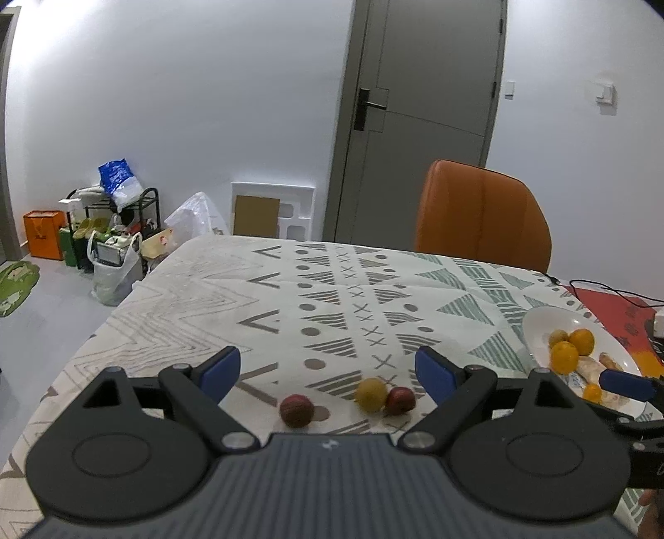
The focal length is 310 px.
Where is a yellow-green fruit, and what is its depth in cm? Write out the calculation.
Pixel: (371, 394)
Edges: (363, 412), (379, 378)
Span in the image = √((379 - 363)² + (412 - 378)²) = 38 px
True span ≈ 3.0 cm
Depth = focal length · true span / span in the image = 310 · 3.0 / 38 = 24.5 cm
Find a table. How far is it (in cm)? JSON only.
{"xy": [233, 298], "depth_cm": 34.1}
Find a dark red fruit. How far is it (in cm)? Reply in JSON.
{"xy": [296, 409], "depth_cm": 20.5}
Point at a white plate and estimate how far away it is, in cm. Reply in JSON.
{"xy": [540, 322], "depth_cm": 32.7}
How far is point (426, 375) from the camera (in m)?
0.124
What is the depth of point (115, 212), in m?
1.456
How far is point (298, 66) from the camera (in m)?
1.326
